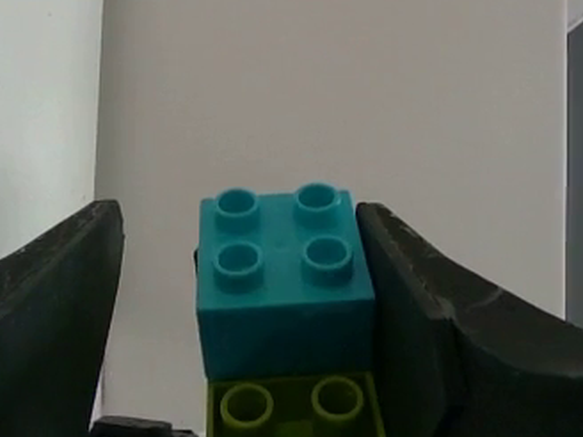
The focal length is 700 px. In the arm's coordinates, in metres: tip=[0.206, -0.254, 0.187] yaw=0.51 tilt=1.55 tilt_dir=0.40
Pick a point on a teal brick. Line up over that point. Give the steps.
Teal brick: pixel (287, 279)
Going straight down, the gripper lands at: (246, 215)
Offset right in the picture ≈ -0.020 m (as if seen from straight overhead; perspective puts the point's pixel right of the landing spot)
Offset up in the picture ≈ 0.015 m (as if seen from straight overhead; perspective puts the point's pixel below the landing spot)
Picture right, in the arm's axes = (cos(yaw), sin(yaw)) = (cos(0.51), sin(0.51)) = (0.873, 0.488)
Picture up, in the arm's axes = (-sin(yaw), cos(yaw)) = (-0.488, 0.873)
Move = offset right * picture right + offset up * picture up = -0.020 * (0.873, 0.488) + 0.015 * (-0.488, 0.873) = (-0.025, 0.003) m
New position = tip + move = (0.206, -0.254) + (-0.025, 0.003) = (0.181, -0.251) m
Length of the move = sqrt((-0.025)^2 + 0.003^2) = 0.025 m
Lined up before moving (within 0.02 m)? 0.025 >= 0.02, so no
